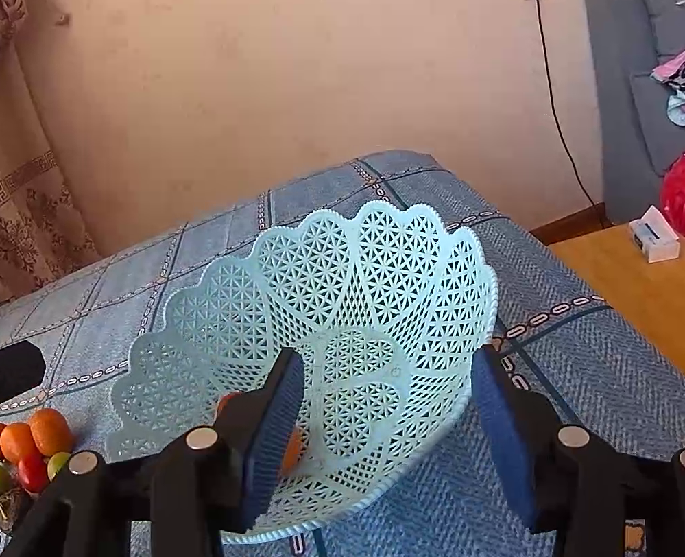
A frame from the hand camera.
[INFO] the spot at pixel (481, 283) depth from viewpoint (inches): 7.2
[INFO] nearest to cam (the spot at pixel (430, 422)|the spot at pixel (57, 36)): spot at pixel (430, 422)
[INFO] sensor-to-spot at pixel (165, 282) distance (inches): 17.0
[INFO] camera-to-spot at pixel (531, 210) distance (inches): 54.4
